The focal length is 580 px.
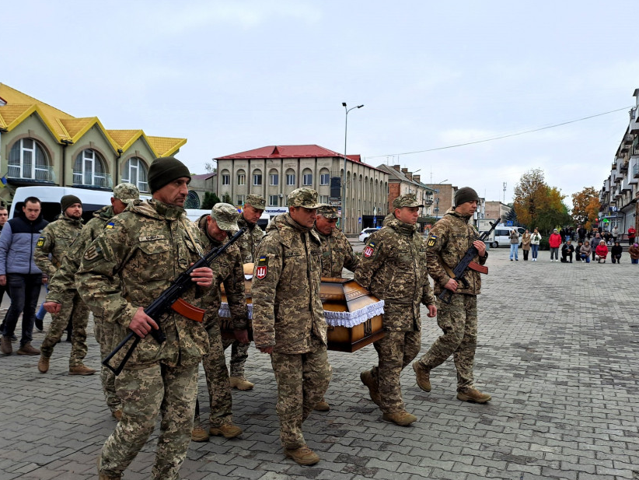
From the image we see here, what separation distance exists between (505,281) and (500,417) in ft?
50.9

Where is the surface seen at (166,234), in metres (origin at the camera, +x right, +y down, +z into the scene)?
(-0.90, -0.03, 3.43)

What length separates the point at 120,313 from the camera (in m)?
3.18

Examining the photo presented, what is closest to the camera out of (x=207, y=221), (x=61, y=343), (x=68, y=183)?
(x=207, y=221)

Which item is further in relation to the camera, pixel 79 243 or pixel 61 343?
pixel 61 343

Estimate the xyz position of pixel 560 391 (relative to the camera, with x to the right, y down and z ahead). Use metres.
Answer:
(2.63, 1.65, 6.27)

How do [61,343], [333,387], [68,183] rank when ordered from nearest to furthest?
[333,387] → [61,343] → [68,183]

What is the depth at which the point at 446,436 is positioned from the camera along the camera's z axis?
479cm

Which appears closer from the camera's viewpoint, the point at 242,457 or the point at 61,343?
the point at 242,457

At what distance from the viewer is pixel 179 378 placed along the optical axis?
11.1 ft

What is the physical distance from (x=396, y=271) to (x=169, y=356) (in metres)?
2.53

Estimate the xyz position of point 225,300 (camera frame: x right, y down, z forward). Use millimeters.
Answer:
(-839, 546, 5207)

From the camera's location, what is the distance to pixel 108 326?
358cm

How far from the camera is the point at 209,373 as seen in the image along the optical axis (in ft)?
15.6

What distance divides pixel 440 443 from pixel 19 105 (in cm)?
4196

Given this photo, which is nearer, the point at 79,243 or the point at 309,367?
the point at 309,367

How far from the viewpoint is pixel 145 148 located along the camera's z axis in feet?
165

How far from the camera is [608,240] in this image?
43828 millimetres

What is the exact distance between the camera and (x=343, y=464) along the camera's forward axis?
4.19 m

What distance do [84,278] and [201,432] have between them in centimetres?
203

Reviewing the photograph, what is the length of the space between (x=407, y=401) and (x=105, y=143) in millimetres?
44907

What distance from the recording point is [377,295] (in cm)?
533

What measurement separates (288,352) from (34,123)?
41.1 metres
